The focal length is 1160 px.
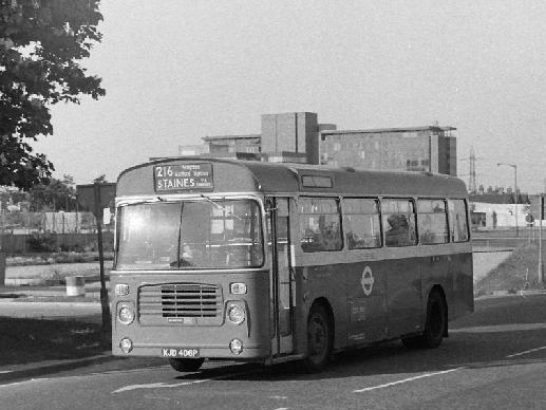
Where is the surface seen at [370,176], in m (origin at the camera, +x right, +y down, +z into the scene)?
(1.65, -0.48, 19.83)

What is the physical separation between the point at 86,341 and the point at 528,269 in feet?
111

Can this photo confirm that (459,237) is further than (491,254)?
No

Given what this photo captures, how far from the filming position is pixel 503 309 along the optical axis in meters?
32.6

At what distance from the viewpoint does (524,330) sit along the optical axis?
25298 mm

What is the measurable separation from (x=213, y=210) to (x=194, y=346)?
1.93 m

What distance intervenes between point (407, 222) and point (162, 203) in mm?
5815

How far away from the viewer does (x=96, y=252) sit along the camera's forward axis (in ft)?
259

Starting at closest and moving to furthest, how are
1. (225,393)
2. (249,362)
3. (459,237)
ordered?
1. (225,393)
2. (249,362)
3. (459,237)

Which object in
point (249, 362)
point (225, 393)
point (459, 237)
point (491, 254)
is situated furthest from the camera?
point (491, 254)

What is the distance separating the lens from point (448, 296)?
22566 mm

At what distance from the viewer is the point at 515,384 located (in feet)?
52.0

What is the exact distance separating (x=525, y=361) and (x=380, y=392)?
14.5 ft

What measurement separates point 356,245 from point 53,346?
6.19m

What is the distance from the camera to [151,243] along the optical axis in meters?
16.7

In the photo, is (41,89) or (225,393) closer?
(225,393)

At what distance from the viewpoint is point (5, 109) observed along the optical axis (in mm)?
21403

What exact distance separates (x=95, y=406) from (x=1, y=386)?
3225 mm

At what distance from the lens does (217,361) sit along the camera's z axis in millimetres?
19654

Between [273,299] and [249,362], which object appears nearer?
[273,299]

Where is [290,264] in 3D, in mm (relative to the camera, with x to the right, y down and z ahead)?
(261, 870, 16882)

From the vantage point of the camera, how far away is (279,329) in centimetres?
1648

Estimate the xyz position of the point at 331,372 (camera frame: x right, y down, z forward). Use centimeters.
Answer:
(89, 257, 1776)
